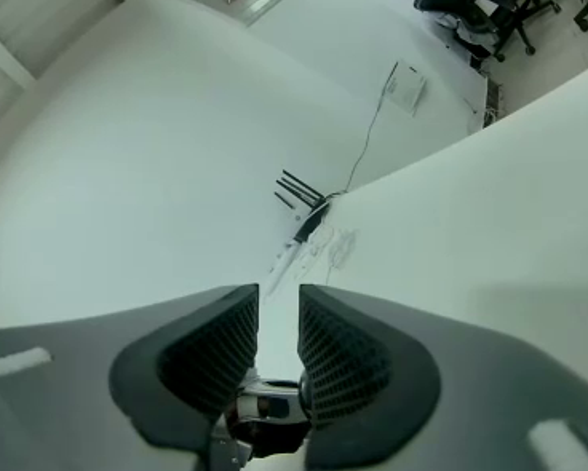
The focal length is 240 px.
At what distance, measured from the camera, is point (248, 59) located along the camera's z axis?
109.9 centimetres

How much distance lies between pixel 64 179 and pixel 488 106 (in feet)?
8.169

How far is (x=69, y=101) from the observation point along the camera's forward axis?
0.911 meters

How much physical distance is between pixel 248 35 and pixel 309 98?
46.4cm

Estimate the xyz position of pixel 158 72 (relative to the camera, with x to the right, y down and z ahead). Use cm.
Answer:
(-76.1, -86.7, 101.8)

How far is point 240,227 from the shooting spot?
3.597 ft

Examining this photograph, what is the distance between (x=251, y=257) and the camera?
1.102m

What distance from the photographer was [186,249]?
3.437ft

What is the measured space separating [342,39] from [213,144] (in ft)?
2.971

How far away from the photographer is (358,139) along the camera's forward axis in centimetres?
112.5

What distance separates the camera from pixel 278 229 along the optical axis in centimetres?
113.1

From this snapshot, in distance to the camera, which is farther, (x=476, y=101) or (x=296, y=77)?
(x=476, y=101)

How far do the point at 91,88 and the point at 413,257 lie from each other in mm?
1666

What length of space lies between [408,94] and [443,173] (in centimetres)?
100.0

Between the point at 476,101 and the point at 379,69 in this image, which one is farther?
the point at 476,101

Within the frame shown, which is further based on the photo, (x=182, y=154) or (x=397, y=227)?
(x=182, y=154)

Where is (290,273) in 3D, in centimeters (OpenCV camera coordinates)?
(-1.4, 13.9, 89.3)

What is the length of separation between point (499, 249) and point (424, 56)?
1529 mm

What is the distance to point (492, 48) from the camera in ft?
3.959

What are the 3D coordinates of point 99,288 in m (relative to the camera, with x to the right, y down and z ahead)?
(-0.882, 0.294, 0.964)

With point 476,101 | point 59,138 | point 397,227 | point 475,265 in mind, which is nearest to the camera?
point 475,265

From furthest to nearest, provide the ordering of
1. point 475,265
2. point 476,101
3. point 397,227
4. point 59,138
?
point 476,101 → point 59,138 → point 397,227 → point 475,265

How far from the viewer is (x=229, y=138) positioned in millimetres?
1091
